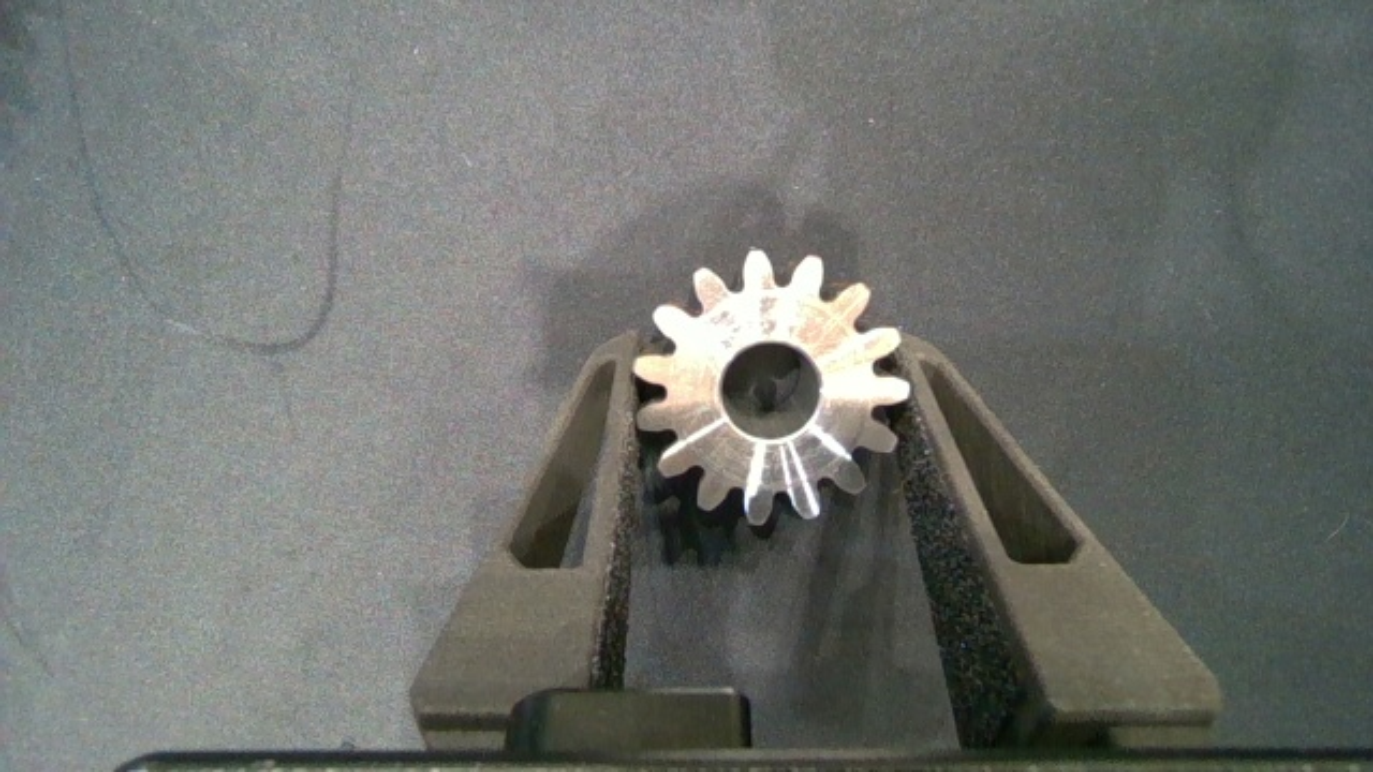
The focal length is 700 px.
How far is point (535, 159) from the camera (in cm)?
12.5
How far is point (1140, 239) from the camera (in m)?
0.126
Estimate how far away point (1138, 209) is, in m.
0.125
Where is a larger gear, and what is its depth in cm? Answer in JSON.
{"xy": [745, 352], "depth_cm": 10.7}
